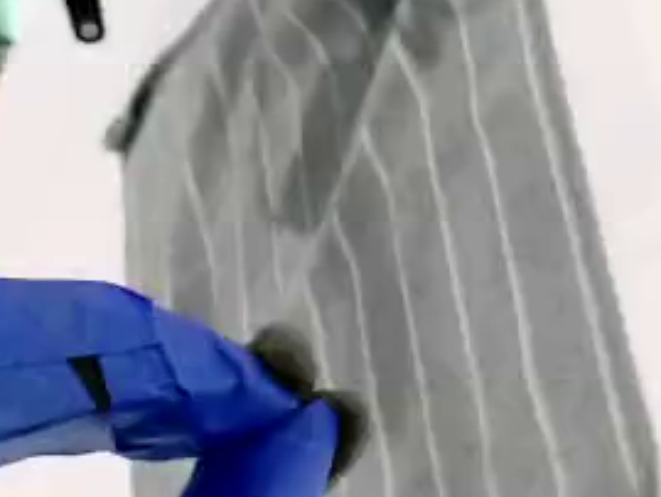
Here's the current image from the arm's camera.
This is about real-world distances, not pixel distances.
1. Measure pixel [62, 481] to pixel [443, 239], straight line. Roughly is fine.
Roughly 11 inches.
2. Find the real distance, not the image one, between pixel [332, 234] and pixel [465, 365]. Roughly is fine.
It comes to 3 inches.
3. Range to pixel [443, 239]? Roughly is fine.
13 inches or so.
